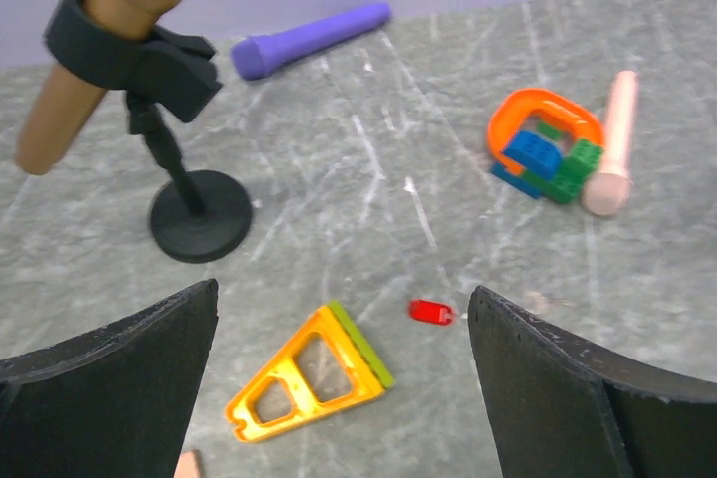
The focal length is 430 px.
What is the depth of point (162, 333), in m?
0.108
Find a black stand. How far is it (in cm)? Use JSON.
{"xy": [162, 69], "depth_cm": 28.0}
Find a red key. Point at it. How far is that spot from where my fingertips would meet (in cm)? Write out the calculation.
Where the fingertips would meet: at (341, 292), depth ≈ 14.9 cm
Red key: at (432, 313), depth ≈ 44.3 cm
Ahead = object depth - fingertip depth = 44.3 - 14.9 = 29.4 cm
Right of the fingertips ≈ 8.1 cm
Down from the fingertips ≈ 5.6 cm
Straight-line distance = sqrt(ahead^2 + right^2 + down^2) = sqrt(29.4^2 + 8.1^2 + 5.6^2) = 31.0 cm
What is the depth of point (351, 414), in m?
0.400
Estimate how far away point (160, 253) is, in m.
0.456
